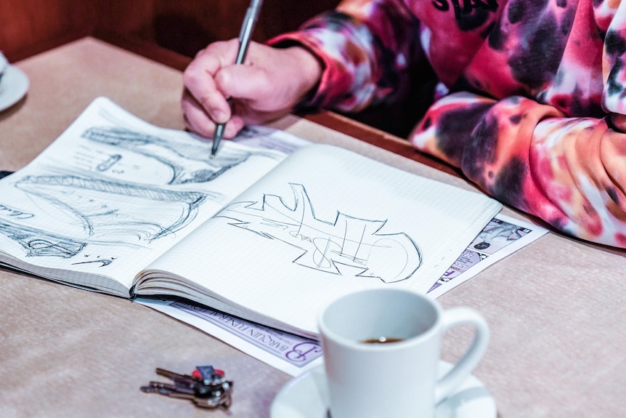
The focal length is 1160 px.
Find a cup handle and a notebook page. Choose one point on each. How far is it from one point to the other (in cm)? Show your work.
Cup handle: at (468, 355), depth ≈ 68.7 cm
Notebook page: at (327, 235), depth ≈ 86.4 cm
Difference across the image ≈ 10.5 cm
Depth difference = 86.4 − 68.7 = 17.7 cm
Total distance = √(difference across the image² + depth difference²) = √(10.5² + 17.7²) = 20.6 cm
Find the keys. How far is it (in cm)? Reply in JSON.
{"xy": [195, 387], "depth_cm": 74.4}
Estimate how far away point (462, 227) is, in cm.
87.4
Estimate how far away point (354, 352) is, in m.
0.65
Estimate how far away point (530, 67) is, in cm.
97.8
